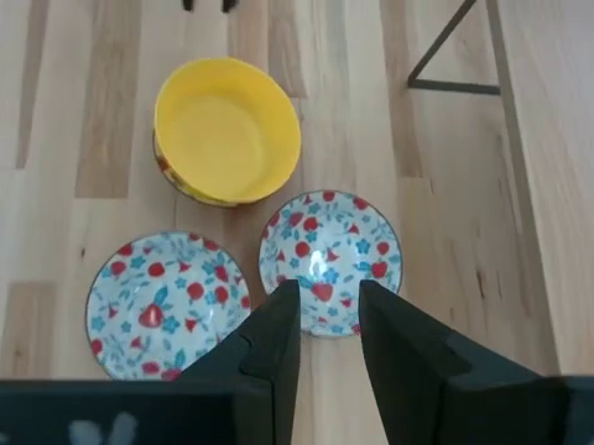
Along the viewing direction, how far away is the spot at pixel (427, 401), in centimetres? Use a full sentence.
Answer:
The spot at pixel (427, 401) is at a depth of 6.5 cm.
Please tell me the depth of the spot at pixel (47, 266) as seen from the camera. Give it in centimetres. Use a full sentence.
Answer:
The spot at pixel (47, 266) lies at roughly 34.0 cm from the camera.
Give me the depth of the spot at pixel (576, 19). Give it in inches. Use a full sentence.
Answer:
The camera sees the spot at pixel (576, 19) at a depth of 12.3 in.
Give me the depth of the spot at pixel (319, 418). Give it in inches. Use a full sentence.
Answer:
Seen from the camera, the spot at pixel (319, 418) lies at a depth of 13.6 in.
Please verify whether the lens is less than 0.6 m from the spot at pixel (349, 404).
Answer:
yep
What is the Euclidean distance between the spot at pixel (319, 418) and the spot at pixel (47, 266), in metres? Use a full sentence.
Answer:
A straight line from the spot at pixel (319, 418) to the spot at pixel (47, 266) would be 0.268 m long.
